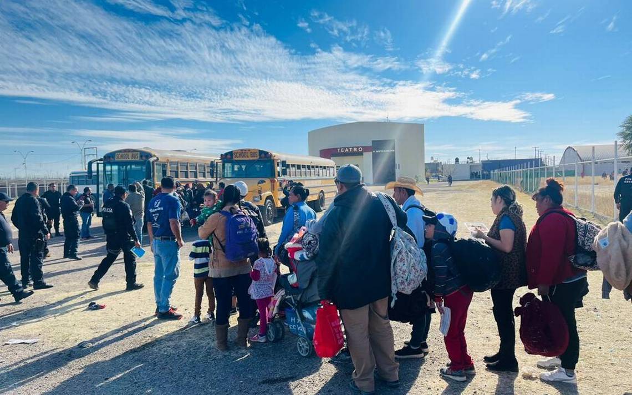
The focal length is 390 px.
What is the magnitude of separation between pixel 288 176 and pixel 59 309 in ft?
34.8

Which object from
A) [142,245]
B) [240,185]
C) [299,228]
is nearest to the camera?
[299,228]

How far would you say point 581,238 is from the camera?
11.0ft

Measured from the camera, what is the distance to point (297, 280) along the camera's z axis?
159 inches

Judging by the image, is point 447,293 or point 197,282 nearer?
point 447,293

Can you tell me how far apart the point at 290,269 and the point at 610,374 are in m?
3.30

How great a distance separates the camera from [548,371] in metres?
3.69

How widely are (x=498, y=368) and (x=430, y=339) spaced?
93 centimetres

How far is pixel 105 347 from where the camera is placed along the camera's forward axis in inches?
184

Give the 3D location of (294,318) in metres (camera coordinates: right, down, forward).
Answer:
(-0.24, 1.37, 4.38)

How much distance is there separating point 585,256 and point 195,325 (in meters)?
4.52

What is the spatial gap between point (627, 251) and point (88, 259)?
1073 cm

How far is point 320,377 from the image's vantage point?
151 inches

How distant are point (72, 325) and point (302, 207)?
3.58 metres

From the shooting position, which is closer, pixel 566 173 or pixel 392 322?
pixel 392 322

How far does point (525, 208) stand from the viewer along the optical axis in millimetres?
18078

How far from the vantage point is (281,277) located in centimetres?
462

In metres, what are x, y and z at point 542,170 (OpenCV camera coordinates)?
(14.09, -1.71, 24.20)

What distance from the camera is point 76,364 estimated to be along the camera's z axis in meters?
4.26

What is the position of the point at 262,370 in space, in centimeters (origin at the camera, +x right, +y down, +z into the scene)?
(-55, 178, 398)

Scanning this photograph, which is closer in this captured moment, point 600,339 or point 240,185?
point 600,339

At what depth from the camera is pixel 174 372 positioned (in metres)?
4.02

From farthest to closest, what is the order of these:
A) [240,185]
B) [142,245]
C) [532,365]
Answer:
1. [142,245]
2. [240,185]
3. [532,365]
